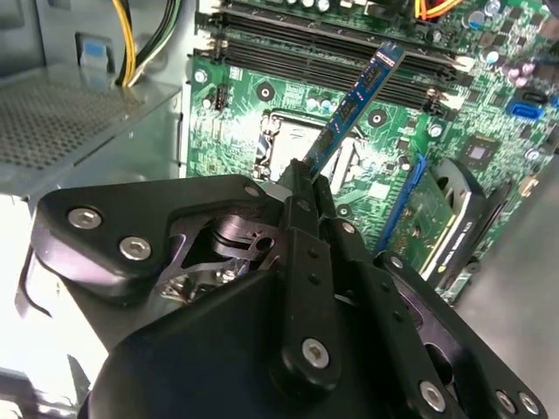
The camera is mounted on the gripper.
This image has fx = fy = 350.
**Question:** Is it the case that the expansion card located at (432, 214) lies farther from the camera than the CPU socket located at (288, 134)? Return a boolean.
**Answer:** false

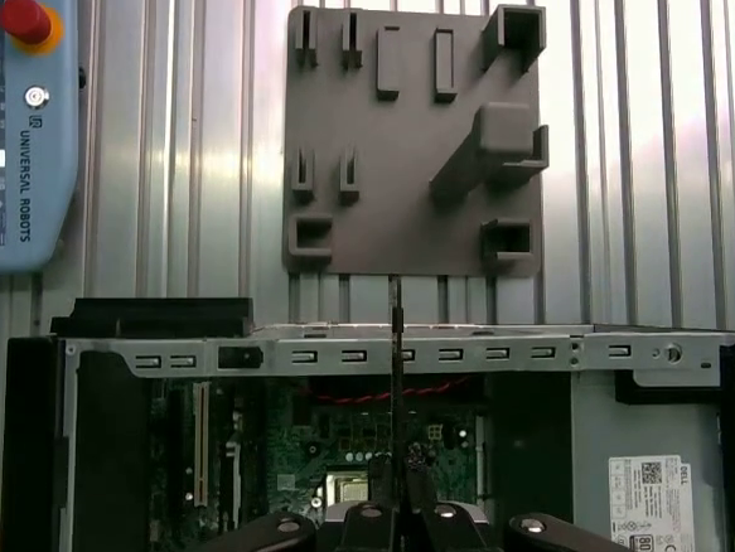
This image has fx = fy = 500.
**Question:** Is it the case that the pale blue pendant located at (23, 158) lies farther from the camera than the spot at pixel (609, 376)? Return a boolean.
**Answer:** true

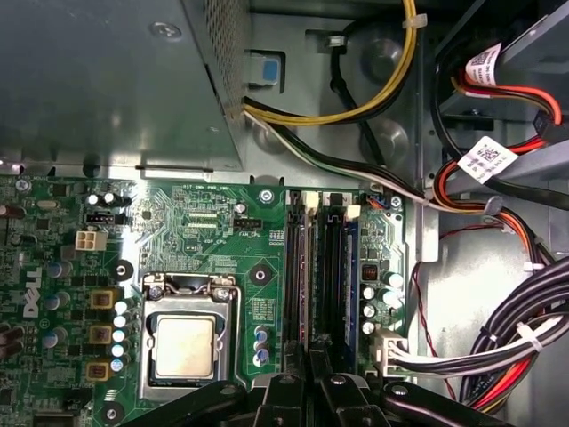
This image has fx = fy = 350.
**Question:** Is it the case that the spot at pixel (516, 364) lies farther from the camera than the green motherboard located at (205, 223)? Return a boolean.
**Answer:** false

